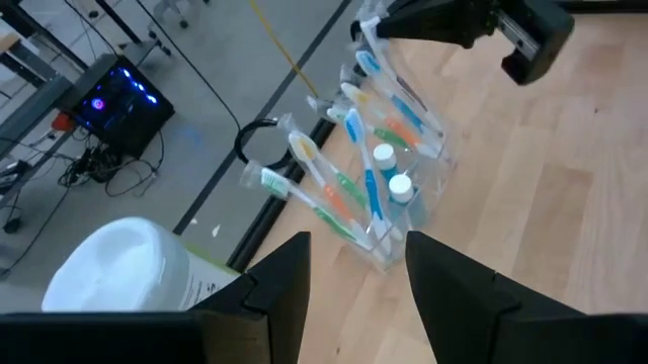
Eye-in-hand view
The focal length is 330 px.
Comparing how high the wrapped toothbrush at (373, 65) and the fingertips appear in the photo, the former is higher.
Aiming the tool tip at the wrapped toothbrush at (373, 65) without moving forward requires 4 cm right and 6 cm up.
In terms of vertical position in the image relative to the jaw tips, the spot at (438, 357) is further down.
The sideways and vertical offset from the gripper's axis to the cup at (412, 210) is 9 cm right and 10 cm down.
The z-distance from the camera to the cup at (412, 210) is 37 cm.
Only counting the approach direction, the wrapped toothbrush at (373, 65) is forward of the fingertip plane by 27 cm.
